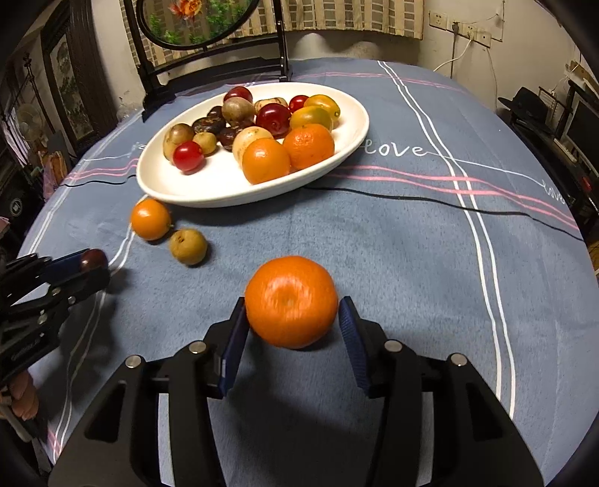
The real-world width of the mandarin seen at column 292, row 301 is close to 41 millimeters.
Measured from the camera, the farther of the tan fruit seen at column 188, row 245 and the white plate is the white plate.
